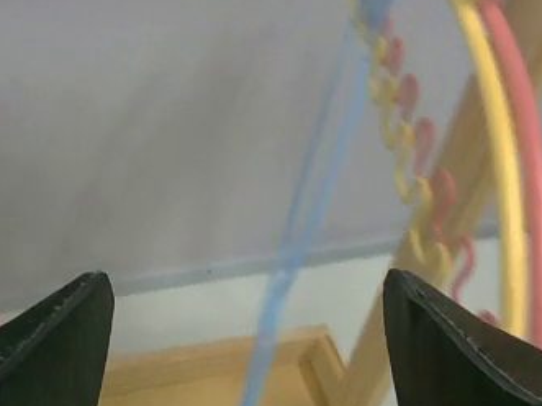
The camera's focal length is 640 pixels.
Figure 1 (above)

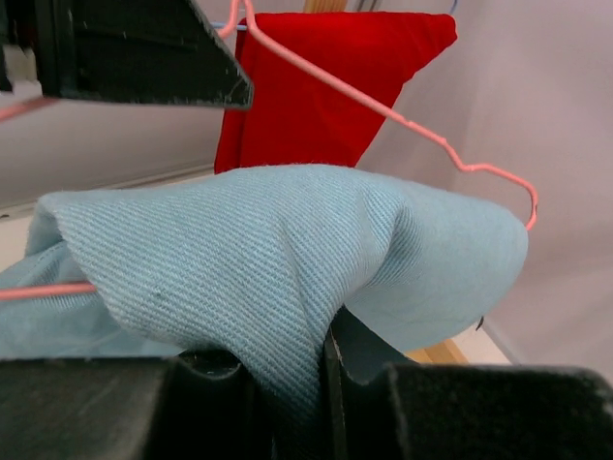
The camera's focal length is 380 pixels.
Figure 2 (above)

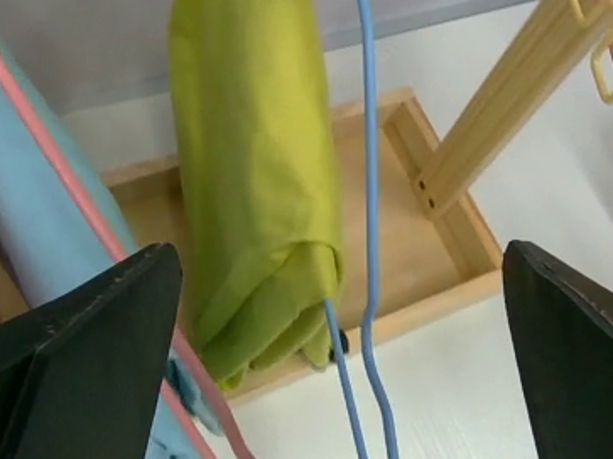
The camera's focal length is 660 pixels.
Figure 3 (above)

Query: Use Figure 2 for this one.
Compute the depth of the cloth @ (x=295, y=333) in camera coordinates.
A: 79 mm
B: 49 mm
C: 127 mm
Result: A
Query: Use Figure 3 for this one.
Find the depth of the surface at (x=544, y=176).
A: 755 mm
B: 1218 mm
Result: A
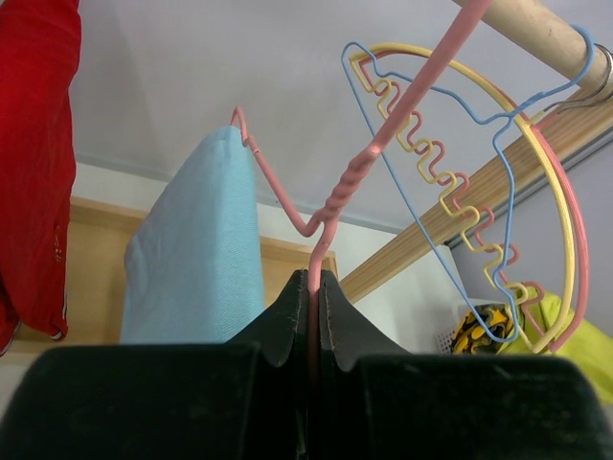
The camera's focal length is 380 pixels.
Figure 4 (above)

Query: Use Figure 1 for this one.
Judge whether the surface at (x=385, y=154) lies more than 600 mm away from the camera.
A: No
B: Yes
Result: B
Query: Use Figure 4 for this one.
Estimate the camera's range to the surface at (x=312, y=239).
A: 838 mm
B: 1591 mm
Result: A
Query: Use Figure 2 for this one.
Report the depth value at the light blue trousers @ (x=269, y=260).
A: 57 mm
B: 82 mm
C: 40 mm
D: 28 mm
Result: B
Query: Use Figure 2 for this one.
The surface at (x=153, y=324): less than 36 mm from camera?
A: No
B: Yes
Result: A
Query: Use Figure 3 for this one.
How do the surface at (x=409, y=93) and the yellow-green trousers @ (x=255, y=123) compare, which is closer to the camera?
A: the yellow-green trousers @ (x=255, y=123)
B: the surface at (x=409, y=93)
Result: A
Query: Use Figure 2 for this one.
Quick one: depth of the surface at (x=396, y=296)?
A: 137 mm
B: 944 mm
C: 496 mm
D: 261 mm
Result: A
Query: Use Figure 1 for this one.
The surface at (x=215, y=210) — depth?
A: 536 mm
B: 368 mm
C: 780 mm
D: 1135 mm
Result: C
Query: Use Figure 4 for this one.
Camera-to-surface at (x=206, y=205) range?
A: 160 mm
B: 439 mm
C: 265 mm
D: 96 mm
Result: C
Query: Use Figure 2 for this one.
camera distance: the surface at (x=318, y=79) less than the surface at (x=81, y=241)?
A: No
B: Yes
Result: A
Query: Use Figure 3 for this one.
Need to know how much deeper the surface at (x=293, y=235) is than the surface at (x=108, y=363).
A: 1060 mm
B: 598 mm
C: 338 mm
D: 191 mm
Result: D
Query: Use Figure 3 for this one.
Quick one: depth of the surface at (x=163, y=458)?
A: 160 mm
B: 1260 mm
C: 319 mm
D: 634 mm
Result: C
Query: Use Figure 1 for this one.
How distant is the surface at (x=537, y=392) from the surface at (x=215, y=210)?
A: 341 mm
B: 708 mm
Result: B
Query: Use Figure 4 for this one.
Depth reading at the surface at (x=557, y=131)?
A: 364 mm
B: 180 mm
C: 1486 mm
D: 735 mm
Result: A
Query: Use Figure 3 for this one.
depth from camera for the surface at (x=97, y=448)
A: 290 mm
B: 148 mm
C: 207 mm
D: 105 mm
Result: D
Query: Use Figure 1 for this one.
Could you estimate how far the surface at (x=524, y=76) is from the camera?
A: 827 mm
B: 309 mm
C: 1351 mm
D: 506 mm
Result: B
